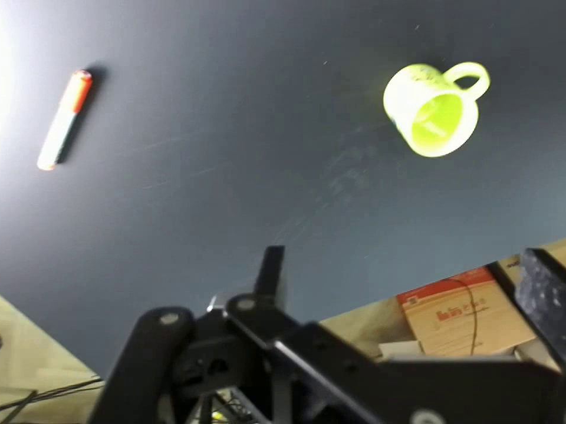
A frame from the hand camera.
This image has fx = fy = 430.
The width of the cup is 11.4 cm.
